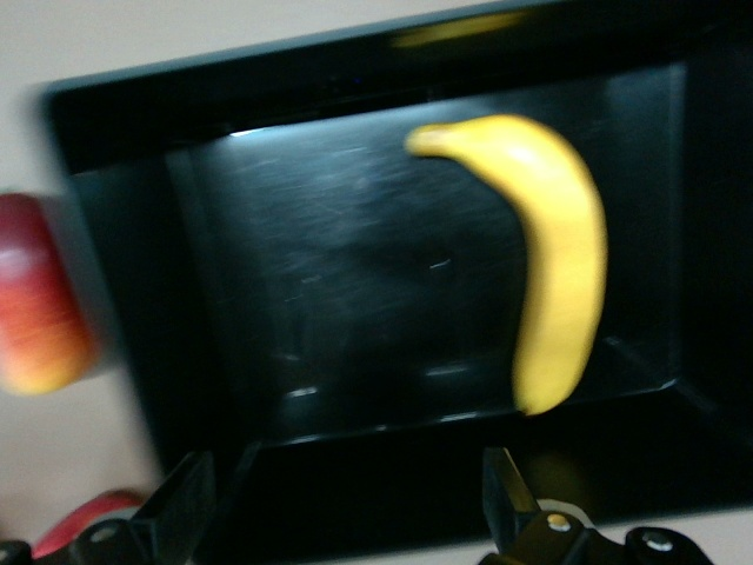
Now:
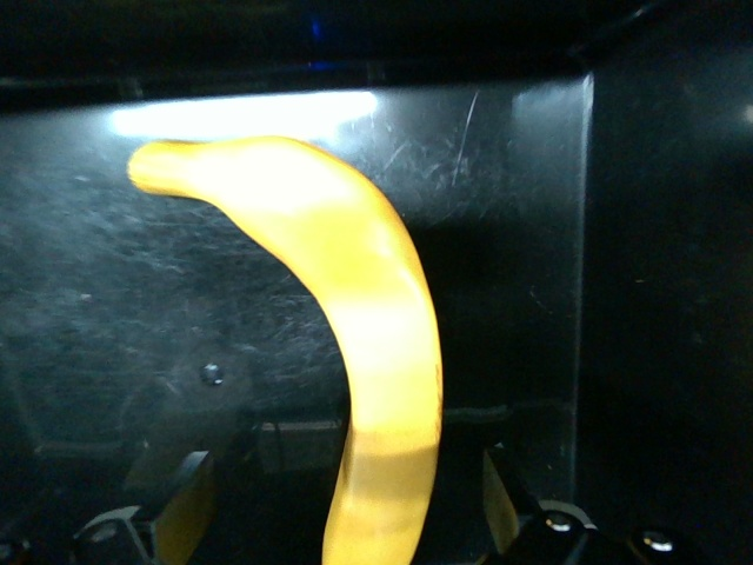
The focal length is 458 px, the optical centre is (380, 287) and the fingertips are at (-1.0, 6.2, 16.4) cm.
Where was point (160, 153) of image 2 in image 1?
[427, 131]
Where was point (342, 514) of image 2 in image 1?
[538, 340]
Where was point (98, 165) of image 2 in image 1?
[380, 143]
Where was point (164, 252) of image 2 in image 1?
[414, 193]
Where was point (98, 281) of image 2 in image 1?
[378, 213]
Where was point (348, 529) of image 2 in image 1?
[542, 349]
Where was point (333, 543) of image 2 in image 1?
[528, 366]
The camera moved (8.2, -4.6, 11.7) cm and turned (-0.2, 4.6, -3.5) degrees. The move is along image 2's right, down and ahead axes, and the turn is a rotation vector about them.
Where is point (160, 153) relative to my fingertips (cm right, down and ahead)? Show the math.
Match in image 1: (427, 131)
Lens distortion: small
With the camera's turn undone = (427, 131) rotated by (0.2, -4.6, 3.5) degrees = (400, 132)
Shift in x = 400 - 160 = 240 px
Pixels from centre = 400 - 380 = 20 px
Depth = (focal length * move right - pixels from centre * move ahead) / shift = (458 * 8.2 - 20 * 11.7) / 240 = (3755.6 - 234) / 240 = 3521.6 / 240 = 14.7 cm
Right of the camera = (x - centre x) * depth / focal length = (160 - 380) * 14.7 / 458 = -7.1 cm
Down from the camera = (y - centre y) * depth / focal length = (153 - 287) * 14.7 / 458 = -4.3 cm
Offset = (right, down, depth) - fingertips = (-7.1, -4.3, 14.7) - (-1.0, 6.2, 16.4) = (-6.1, -10.5, -1.7) cm
Between the fingers? no
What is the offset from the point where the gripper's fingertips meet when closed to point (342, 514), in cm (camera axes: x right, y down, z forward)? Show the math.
Match in image 1: (538, 340)
Lens distortion: small
With the camera's turn undone = (538, 340) rotated by (0.2, -4.6, 3.5) degrees = (494, 345)
Shift in y = 345 - 514 = -169 px
Pixels from centre = 345 - 287 = 58 px
Depth = (focal length * move down - pixels from centre * move ahead) / shift = (458 * (-4.6) - 58 * 11.7) / (-169) = (-2106.8 - 678.6) / (-169) = -2785.4 / (-169) = 16.5 cm
Right of the camera = (x - centre x) * depth / focal length = (342 - 380) * 16.5 / 458 = -1.4 cm
Down from the camera = (y - centre y) * depth / focal length = (514 - 287) * 16.5 / 458 = 8.2 cm
Offset = (right, down, depth) - fingertips = (-1.4, 8.2, 16.5) - (-1.0, 6.2, 16.4) = (-0.4, 2.0, 0.1) cm
Between the fingers? no
